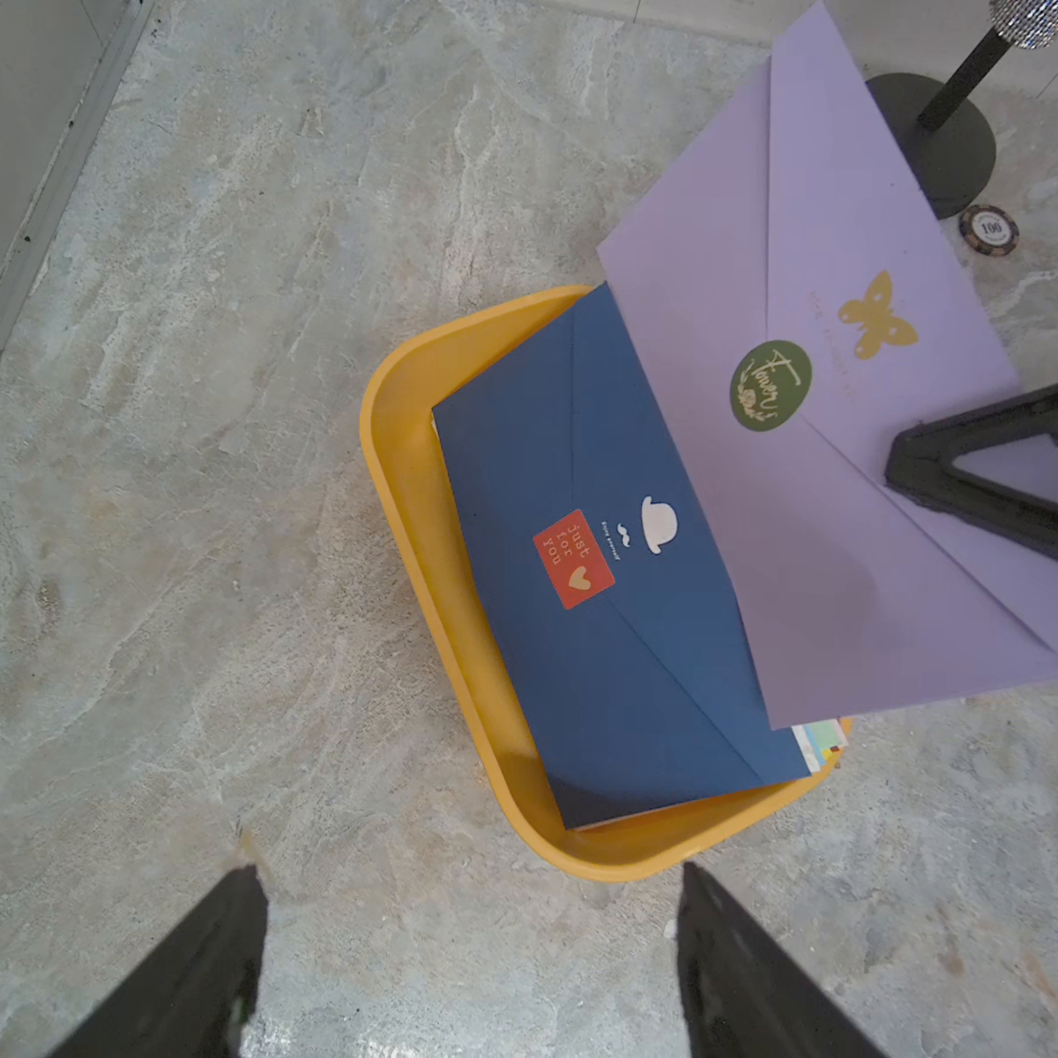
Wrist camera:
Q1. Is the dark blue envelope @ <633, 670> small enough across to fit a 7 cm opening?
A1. no

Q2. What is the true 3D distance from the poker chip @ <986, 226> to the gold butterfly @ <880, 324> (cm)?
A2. 34.0 cm

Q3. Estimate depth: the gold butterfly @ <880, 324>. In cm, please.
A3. 19.1 cm

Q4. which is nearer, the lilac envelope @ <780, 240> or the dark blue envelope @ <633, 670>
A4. the lilac envelope

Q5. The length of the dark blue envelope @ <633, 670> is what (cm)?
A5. 21.2 cm

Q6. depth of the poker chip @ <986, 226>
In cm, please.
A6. 40.7 cm

